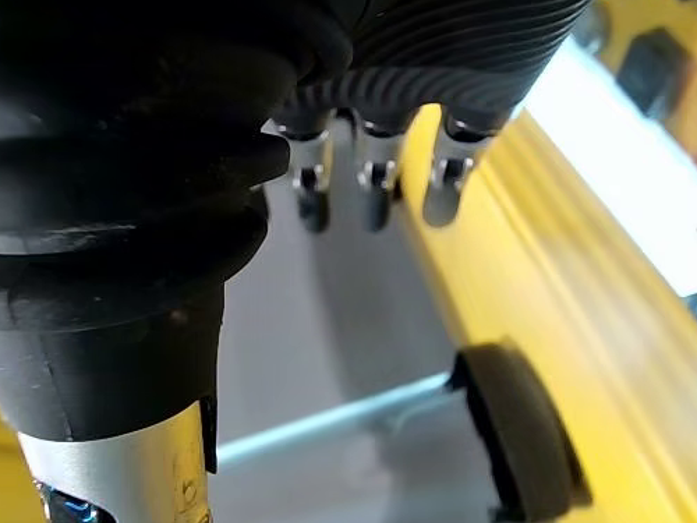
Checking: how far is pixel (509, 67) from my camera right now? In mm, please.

89

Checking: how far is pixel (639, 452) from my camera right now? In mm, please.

166

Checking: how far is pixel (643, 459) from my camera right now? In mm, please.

164

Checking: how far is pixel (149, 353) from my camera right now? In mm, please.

63

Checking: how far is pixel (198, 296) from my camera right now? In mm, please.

62

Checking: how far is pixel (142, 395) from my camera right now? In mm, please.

66

